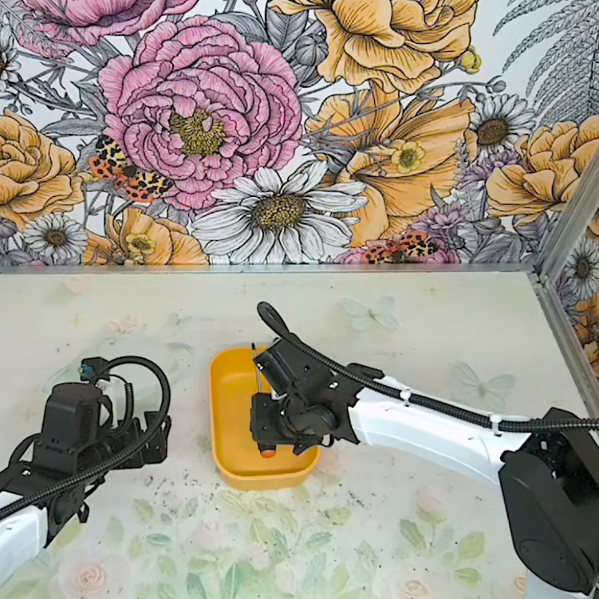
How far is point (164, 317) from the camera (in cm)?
116.3
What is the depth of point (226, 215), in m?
1.178
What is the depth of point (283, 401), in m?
0.799
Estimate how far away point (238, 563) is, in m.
0.866
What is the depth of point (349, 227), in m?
1.208
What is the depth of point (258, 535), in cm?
89.0
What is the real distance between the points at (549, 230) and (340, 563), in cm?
79.9
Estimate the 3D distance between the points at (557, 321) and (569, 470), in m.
0.760
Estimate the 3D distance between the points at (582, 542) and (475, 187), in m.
0.794
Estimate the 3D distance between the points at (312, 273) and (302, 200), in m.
0.172
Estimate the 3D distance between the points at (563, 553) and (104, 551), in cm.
61.8
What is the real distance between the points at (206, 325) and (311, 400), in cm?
48.8
